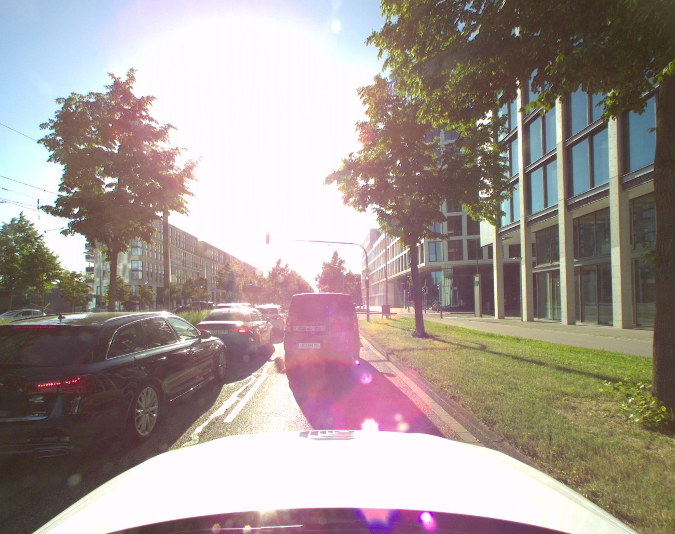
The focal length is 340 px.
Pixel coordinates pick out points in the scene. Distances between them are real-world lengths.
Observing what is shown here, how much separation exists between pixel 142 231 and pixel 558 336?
62.5 feet

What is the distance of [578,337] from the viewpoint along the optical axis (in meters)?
14.3

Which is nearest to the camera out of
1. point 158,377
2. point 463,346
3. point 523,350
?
point 158,377

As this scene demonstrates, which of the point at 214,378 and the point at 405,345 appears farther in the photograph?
the point at 405,345

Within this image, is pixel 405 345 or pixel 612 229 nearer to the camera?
pixel 405 345

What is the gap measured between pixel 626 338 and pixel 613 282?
5623 mm

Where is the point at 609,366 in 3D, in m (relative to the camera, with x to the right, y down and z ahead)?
(5.38, 1.96, 6.86)

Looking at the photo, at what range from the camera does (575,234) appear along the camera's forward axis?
2131 cm

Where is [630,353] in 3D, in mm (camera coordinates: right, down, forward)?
(8139, 2411, 9719)

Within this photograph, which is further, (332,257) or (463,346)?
(332,257)

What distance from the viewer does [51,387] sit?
2.80m

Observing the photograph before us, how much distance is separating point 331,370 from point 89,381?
5.18 m

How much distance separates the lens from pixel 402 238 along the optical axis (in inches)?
552

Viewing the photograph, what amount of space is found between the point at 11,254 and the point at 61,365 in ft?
140

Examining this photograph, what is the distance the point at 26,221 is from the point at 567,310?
47796 millimetres

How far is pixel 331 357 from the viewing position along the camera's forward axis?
289 inches

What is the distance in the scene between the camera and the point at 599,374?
6.39 metres

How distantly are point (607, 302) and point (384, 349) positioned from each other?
18.1 m

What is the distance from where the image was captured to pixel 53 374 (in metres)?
2.68

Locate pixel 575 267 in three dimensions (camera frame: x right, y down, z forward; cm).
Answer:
(1414, 8, 2109)

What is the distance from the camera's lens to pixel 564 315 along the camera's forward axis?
21230mm

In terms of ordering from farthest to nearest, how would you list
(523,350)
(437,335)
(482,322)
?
(482,322) > (437,335) > (523,350)

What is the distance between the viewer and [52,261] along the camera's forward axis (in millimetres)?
22653
